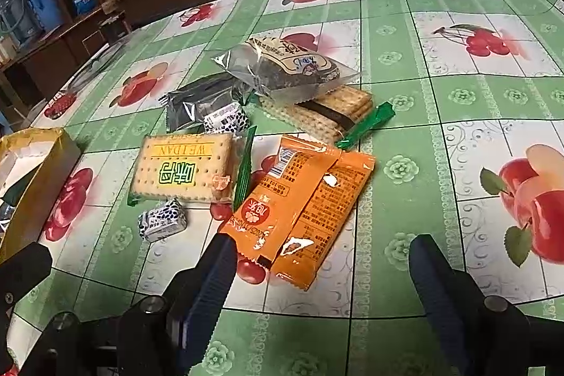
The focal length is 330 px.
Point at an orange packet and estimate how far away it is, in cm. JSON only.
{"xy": [287, 225], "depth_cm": 18.3}
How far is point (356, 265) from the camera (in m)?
0.17
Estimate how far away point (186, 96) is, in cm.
26.8
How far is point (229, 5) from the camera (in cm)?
49.1
